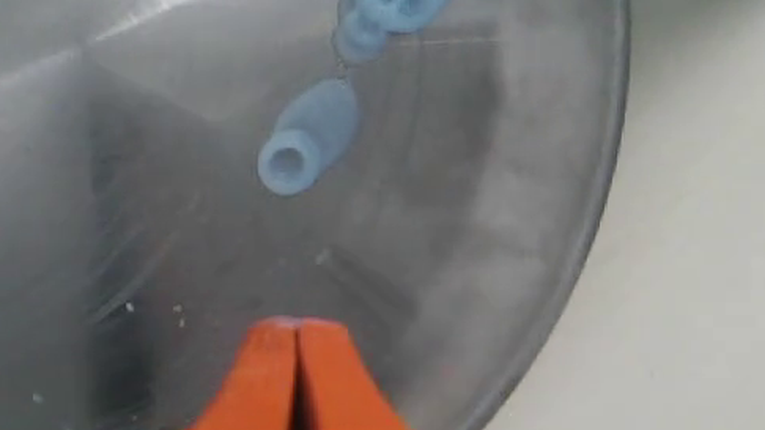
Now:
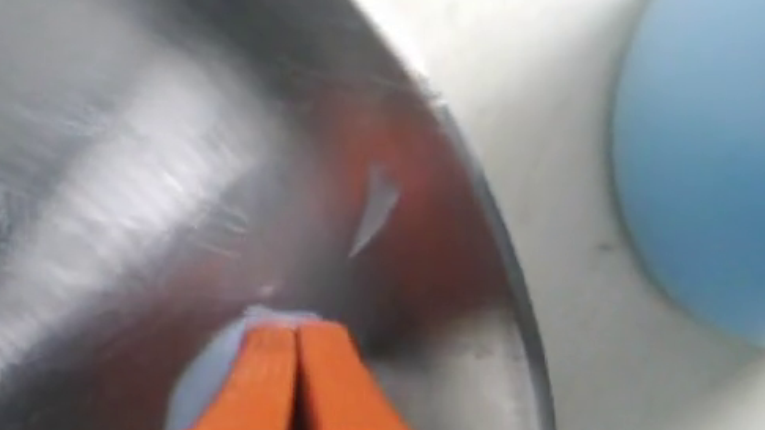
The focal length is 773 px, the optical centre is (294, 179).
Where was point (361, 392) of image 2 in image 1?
on the gripper
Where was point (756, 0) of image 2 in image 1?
out of view
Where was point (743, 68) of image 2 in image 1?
out of view
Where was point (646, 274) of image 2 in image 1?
out of view
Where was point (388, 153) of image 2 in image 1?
out of view
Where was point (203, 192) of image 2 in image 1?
out of view
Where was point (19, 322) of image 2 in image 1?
out of view
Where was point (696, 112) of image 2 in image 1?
out of view
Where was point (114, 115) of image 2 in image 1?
out of view
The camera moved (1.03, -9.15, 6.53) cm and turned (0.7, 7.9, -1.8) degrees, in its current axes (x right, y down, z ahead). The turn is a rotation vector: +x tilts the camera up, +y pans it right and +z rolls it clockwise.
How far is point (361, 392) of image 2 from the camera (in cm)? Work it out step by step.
In image 1: it moves with the camera, so can't triangulate
Depth by eye ≈ 9.4 cm
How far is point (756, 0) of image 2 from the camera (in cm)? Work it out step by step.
In image 1: out of view, so can't triangulate
Depth by eye ≈ 12.4 cm
